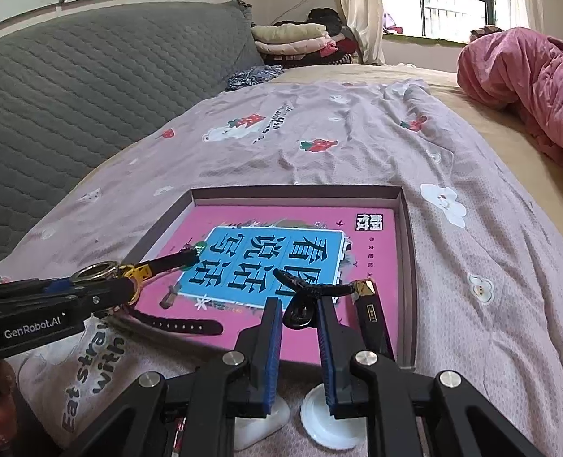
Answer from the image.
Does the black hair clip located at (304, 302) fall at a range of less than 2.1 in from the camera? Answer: nope
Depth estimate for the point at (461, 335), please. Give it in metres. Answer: The depth of the point at (461, 335) is 0.180 m.
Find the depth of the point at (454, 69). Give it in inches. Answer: The depth of the point at (454, 69) is 80.5 in.
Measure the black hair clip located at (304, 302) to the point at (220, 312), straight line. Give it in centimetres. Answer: Taking depth into account, the black hair clip located at (304, 302) and the point at (220, 312) are 14.0 cm apart.
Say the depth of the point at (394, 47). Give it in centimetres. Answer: The camera sees the point at (394, 47) at a depth of 215.1 cm.
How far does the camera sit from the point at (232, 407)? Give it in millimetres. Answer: The z-distance from the camera to the point at (232, 407) is 63 mm.
